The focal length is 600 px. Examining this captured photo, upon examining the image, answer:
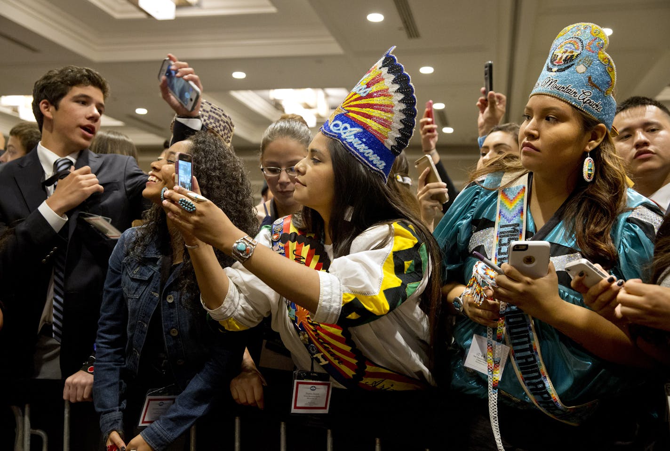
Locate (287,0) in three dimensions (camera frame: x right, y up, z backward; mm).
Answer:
(-523, 2490, -6672)

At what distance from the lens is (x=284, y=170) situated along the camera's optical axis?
2676 millimetres

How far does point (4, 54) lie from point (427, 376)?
7842 mm

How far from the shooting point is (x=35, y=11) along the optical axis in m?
6.75

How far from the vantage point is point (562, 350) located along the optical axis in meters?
1.53

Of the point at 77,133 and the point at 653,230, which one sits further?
the point at 77,133

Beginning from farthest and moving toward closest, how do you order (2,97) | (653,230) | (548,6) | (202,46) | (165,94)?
(2,97), (202,46), (548,6), (165,94), (653,230)

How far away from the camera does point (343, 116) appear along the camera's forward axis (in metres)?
1.81

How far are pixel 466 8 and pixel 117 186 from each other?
4543mm

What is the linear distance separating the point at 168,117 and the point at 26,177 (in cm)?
898

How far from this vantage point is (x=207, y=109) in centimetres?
279

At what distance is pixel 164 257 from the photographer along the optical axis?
2092 mm

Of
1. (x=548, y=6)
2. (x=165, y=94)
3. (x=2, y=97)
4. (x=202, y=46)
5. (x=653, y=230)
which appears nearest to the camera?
(x=653, y=230)

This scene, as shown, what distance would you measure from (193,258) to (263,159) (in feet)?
3.75

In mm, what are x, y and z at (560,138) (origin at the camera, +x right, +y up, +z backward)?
(597, 230, -1599)

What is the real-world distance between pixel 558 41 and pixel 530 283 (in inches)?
29.4

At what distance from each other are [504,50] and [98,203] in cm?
580

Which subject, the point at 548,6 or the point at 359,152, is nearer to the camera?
the point at 359,152

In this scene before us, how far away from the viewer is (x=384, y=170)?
180 cm

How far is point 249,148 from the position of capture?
13.8 m

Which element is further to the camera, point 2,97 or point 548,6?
point 2,97

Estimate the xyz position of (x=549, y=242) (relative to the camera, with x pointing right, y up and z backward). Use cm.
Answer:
(53, -4, -149)

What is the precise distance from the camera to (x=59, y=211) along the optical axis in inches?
93.5
